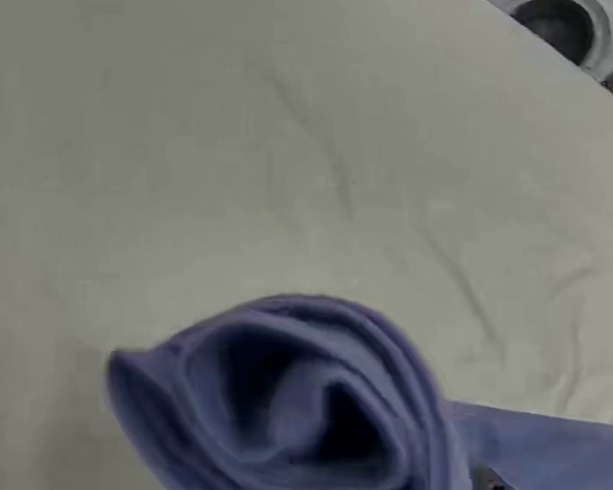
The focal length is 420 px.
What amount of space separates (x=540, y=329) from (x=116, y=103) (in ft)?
1.295

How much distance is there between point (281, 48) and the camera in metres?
0.387

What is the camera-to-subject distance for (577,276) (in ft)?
1.249

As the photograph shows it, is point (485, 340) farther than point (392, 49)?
No

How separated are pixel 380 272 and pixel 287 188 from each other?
90 mm

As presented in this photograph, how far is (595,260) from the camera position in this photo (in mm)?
412

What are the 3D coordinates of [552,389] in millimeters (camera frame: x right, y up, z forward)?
(202, -122, 292)

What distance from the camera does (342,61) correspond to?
41.0 cm

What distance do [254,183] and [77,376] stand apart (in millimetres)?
170

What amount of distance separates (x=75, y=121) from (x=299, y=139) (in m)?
0.173

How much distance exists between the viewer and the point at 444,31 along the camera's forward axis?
56.6 cm

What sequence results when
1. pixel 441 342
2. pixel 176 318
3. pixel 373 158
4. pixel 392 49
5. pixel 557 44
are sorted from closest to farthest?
1. pixel 176 318
2. pixel 441 342
3. pixel 373 158
4. pixel 392 49
5. pixel 557 44

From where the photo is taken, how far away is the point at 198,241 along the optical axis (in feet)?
0.856

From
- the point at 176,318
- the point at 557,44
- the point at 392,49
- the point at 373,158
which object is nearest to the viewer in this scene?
the point at 176,318

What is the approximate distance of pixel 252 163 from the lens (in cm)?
30.4

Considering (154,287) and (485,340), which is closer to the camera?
(154,287)

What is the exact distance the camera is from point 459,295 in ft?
1.014

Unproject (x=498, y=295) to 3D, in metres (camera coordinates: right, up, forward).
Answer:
(0.161, -0.042, 0.324)

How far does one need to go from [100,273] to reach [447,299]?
0.242 m

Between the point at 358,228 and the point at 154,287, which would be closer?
the point at 154,287

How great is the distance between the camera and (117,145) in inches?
10.77

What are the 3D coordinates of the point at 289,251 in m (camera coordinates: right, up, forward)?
(-0.012, -0.004, 0.279)

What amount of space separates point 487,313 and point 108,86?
35.0 cm
